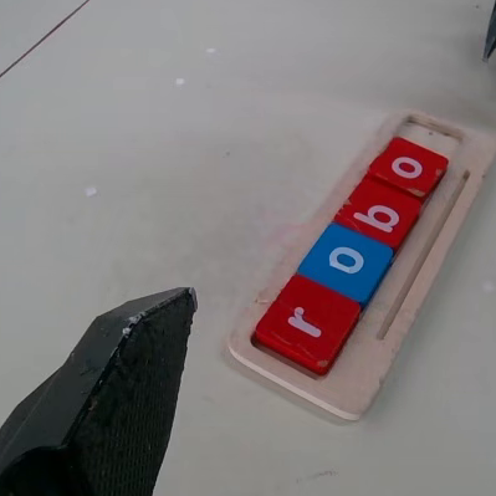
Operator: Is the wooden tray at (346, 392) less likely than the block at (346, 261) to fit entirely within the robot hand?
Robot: yes
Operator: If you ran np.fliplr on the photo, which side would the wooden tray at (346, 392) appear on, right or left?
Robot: left
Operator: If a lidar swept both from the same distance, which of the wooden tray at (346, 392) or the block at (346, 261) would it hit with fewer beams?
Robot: the block
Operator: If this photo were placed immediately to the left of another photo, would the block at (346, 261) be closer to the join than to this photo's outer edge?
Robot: yes
